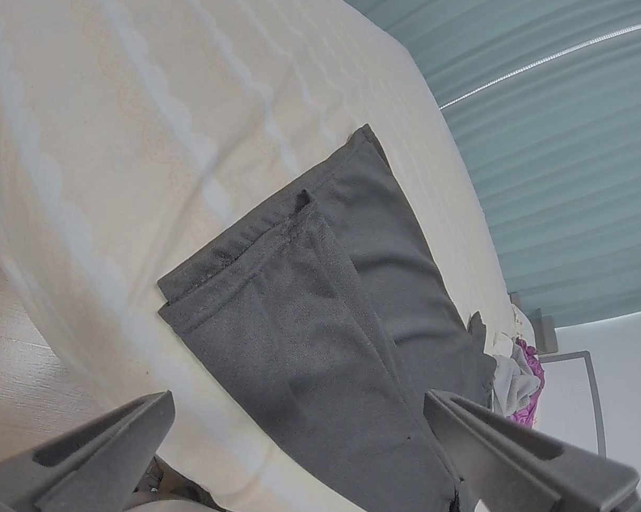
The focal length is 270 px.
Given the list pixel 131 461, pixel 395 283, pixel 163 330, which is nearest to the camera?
pixel 131 461

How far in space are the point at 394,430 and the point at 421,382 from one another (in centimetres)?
7.4

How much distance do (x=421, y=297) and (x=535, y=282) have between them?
1.90 m

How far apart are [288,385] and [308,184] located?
0.14m

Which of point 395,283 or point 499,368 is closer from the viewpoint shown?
point 395,283

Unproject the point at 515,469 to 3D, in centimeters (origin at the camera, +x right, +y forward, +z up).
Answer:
(4.7, 4.5, -4.9)

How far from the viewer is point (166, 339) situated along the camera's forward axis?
0.368 ft

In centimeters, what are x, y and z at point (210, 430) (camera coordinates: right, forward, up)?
(-5.7, 12.1, -9.2)

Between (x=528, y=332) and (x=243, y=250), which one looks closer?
(x=243, y=250)

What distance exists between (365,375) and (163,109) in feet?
0.74

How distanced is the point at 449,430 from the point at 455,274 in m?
0.46

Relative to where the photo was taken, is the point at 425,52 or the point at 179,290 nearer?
the point at 179,290

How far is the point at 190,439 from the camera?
0.12 meters

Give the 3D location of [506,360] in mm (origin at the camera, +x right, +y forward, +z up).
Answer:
(497, 620, -270)

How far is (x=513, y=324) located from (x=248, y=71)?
5.134ft

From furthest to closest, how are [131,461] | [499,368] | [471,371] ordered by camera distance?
1. [499,368]
2. [471,371]
3. [131,461]

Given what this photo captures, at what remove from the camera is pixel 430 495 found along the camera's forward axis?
0.26m

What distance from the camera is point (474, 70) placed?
121.7 cm

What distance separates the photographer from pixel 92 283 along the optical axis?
0.10 meters

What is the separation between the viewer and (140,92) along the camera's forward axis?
11.8 centimetres

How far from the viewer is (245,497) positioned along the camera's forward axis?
12.9 cm

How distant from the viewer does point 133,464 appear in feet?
0.18

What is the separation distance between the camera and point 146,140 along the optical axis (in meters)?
0.12
